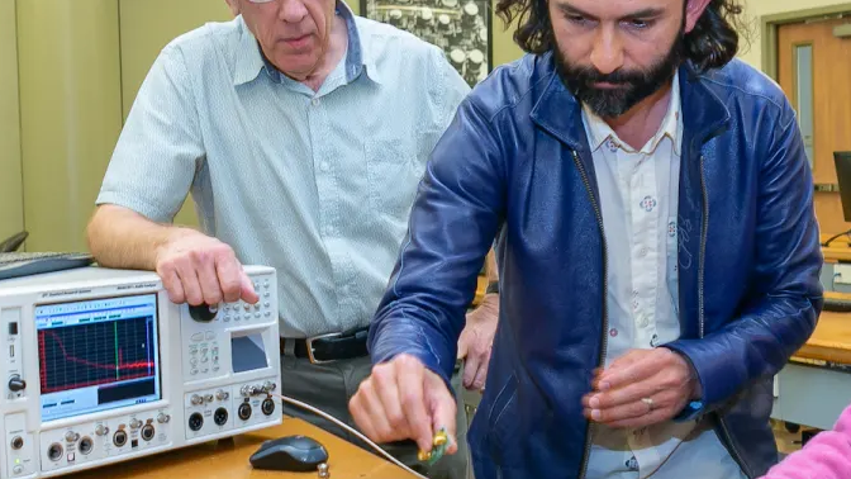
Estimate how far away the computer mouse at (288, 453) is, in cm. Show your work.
Edges: (248, 457), (328, 457)
Actual size ≈ 12.2 cm
Size in the image = 328 - 248 = 80 px
Focal length ≈ 1160 px
Distance = focal length × actual size / size in the image = 1160 × 12.2 / 80 = 176.9 cm
